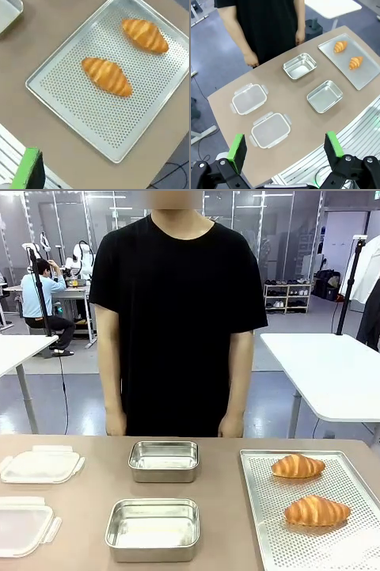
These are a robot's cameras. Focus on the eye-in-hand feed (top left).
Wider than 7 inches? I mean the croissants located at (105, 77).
No.
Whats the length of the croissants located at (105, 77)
Around 5.1 inches.
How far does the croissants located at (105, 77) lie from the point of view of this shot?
Around 26.3 inches.
